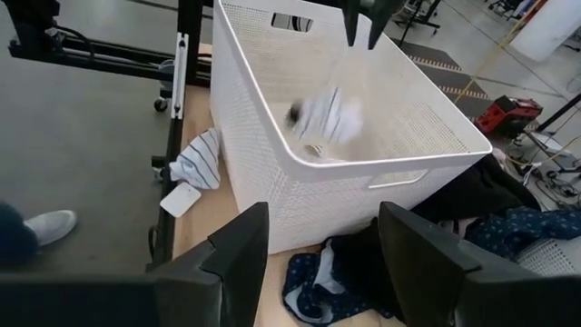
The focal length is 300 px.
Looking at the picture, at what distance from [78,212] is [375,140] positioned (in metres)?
1.228

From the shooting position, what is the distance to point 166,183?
1.414ft

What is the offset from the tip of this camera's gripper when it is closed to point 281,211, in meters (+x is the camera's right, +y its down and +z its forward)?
(-0.023, 0.029, 0.194)

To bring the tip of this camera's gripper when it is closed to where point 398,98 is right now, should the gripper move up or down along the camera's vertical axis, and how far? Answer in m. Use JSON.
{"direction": "up", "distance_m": 0.132}

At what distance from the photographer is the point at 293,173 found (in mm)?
256

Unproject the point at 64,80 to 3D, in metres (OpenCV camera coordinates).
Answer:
(-1.278, -0.470, 1.609)

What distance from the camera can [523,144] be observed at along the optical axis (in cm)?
282.8

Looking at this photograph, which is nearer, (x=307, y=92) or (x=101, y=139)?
(x=307, y=92)

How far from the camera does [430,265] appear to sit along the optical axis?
0.234ft

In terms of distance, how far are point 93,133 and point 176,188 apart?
1331 millimetres

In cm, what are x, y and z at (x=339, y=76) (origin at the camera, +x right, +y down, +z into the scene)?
(9.6, -18.9, 62.8)

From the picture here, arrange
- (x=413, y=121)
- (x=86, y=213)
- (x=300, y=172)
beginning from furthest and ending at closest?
1. (x=86, y=213)
2. (x=413, y=121)
3. (x=300, y=172)

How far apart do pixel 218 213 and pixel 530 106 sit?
10.404 ft

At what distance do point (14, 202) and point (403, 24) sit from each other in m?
4.527

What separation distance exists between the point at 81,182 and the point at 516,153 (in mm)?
3345

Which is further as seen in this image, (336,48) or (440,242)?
(336,48)

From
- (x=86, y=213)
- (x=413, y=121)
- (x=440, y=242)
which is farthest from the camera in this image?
(x=86, y=213)

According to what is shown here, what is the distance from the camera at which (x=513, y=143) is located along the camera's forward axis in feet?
9.199

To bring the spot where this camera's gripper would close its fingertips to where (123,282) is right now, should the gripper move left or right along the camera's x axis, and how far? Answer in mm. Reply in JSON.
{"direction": "left", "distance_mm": 31}

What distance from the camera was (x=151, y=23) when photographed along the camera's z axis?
2.289 meters

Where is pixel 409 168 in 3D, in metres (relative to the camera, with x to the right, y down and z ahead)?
(0.123, 0.004, 0.312)

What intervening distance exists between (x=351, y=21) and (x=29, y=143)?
1562mm

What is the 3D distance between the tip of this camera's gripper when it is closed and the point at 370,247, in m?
0.321

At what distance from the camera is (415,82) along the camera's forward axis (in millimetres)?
467

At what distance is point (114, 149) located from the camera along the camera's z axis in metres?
1.428

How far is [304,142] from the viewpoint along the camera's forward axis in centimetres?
58.8

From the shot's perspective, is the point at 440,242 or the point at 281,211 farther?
the point at 281,211
